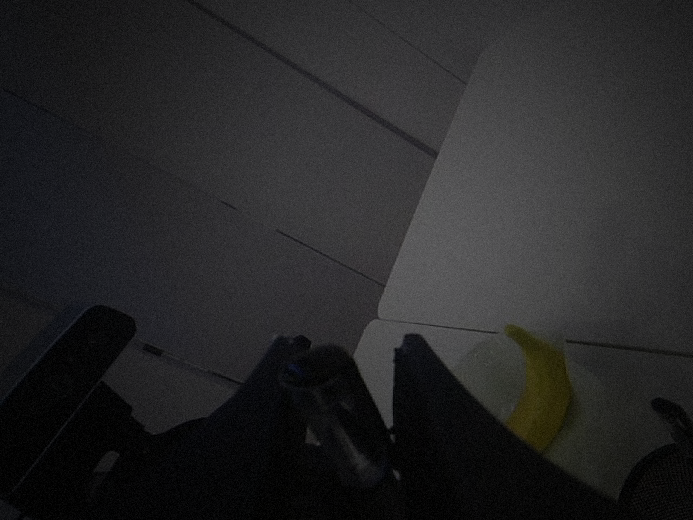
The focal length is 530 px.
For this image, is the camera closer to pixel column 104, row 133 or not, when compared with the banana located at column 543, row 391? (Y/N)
N
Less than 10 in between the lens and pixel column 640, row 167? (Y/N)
N
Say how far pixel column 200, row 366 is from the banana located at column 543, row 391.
41.6 in
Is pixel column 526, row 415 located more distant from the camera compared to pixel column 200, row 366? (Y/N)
N
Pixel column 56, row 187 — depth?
50.2 in
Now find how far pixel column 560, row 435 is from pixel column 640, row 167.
11.6 in
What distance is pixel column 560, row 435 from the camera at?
19.7 in
